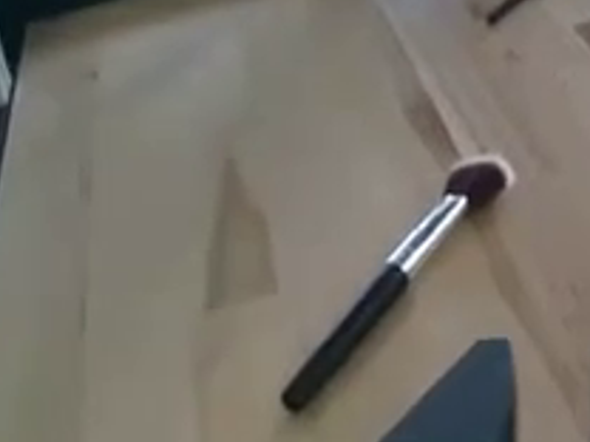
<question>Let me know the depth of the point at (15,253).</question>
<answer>It's 46.8cm away.</answer>
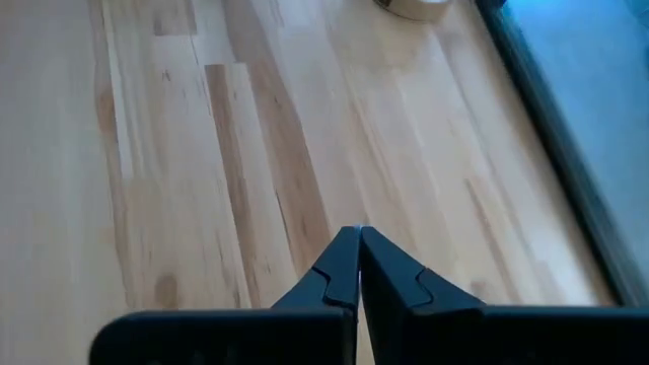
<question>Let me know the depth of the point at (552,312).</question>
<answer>It's 3.5cm away.</answer>
